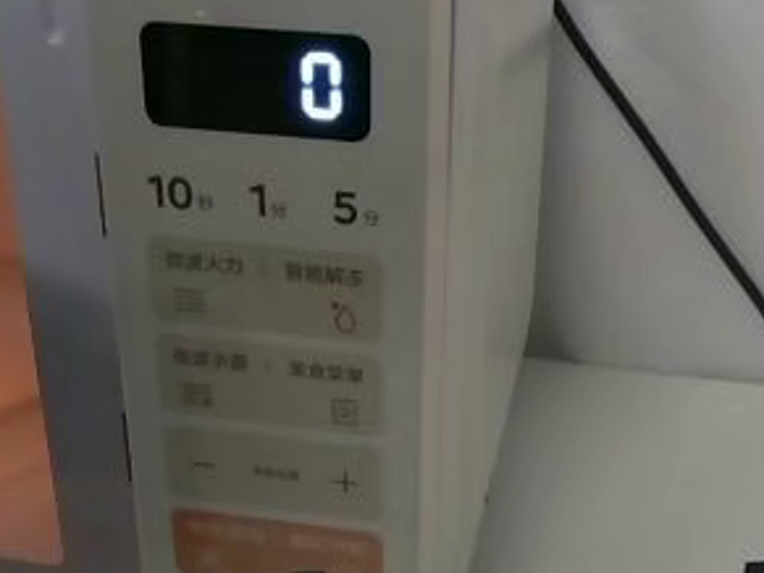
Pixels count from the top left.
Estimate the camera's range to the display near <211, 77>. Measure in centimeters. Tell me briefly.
Looks like 23.1 cm.
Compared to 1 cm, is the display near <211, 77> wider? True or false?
true
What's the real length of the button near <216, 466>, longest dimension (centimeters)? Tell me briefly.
Around 5.7 cm long.
